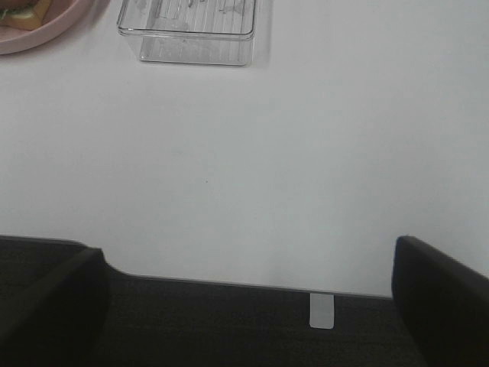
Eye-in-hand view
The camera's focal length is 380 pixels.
Are my fingertips within 30 centimeters of the cheese @ [27, 19]?
Answer: No.
Teleop question: on the wrist feed, do I drive up or down to aim at the pink plate @ [65, 13]?
Answer: It's up.
How far must the jaws travel forward to reach the level of the pink plate @ [65, 13]? Round it.
Answer: About 34 centimeters.
Tell me whether the pink plate @ [65, 13] is left or right of the end effector.
Answer: Hmm, left.
